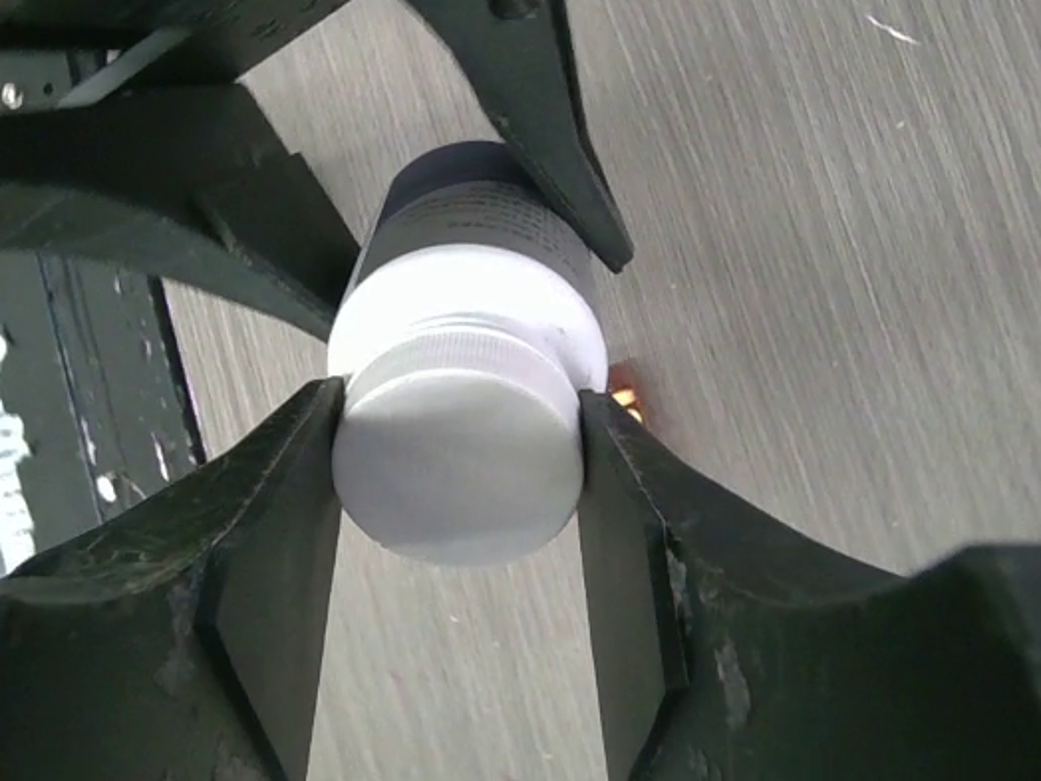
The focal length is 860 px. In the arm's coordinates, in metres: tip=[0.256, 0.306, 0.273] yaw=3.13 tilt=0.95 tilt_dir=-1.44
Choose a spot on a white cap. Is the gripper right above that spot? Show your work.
White cap: pixel (459, 471)
Going straight down, the gripper lands at: (456, 403)
Error right in the image ~ 0.005 m
Error up in the image ~ -0.010 m
Image right, in the arm's axes = (cos(yaw), sin(yaw)) = (cos(3.13), sin(3.13)) = (-1.000, 0.012)
Image up, in the arm's axes = (-sin(yaw), cos(yaw)) = (-0.012, -1.000)
Move = error right * image right + error up * image up = 0.005 * (-1.000, 0.012) + (-0.010) * (-0.012, -1.000) = (-0.005, 0.010) m
Target = tip + move = (0.256, 0.306) + (-0.005, 0.010) = (0.251, 0.316) m
Length of the move = sqrt((-0.005)**2 + 0.010**2) = 0.011 m
Lined up (within 0.02 m)? 0.011 < 0.02, so yes
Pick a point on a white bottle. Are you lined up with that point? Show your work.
White bottle: pixel (465, 338)
Going straight down, the gripper lands at: (456, 403)
Error right in the image ~ 0.006 m
Error up in the image ~ 0.011 m
Image right, in the arm's axes = (cos(yaw), sin(yaw)) = (cos(3.13), sin(3.13)) = (-1.000, 0.012)
Image up, in the arm's axes = (-sin(yaw), cos(yaw)) = (-0.012, -1.000)
Move = error right * image right + error up * image up = 0.006 * (-1.000, 0.012) + 0.011 * (-0.012, -1.000) = (-0.006, -0.011) m
Target = tip + move = (0.256, 0.306) + (-0.006, -0.011) = (0.250, 0.295) m
Length of the move = sqrt((-0.006)**2 + (-0.011)**2) = 0.013 m
Lined up (within 0.02 m)? 0.013 < 0.02, so yes
